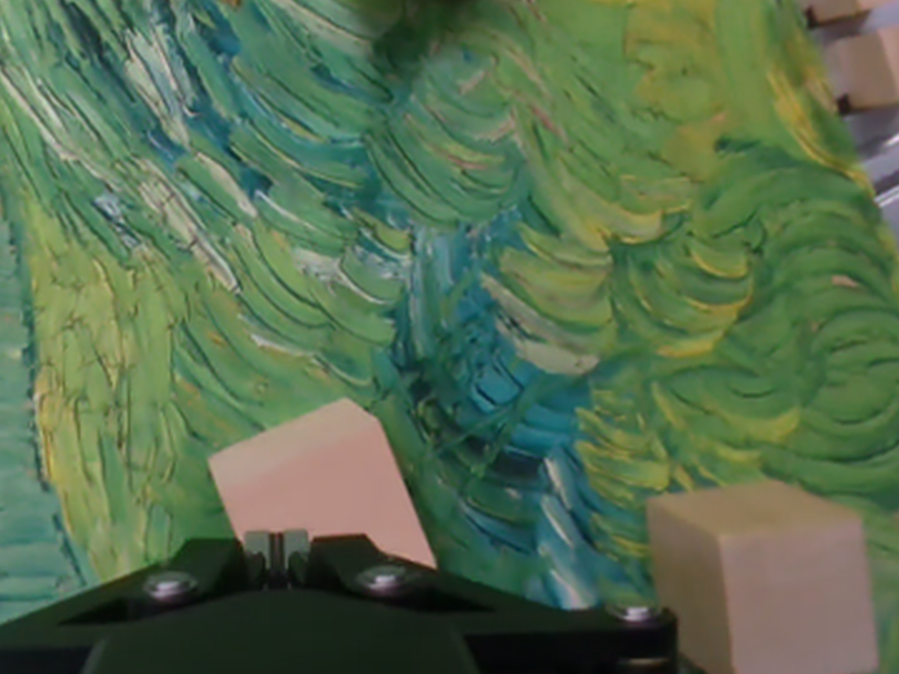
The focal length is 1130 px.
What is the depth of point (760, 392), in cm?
47.2
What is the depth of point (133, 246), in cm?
42.9
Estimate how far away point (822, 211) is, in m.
0.47
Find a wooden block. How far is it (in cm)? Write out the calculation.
Position in the image: (760, 554)
Edge pixels: (663, 601), (866, 571)
Size in pixels = sqrt((866 - 663)^2 + (601 - 571)^2) = 205 px
Real size: about 7.5 cm
Depth = focal length * real size / size in pixels = 1130 * 7.5 / 205 = 41.3 cm
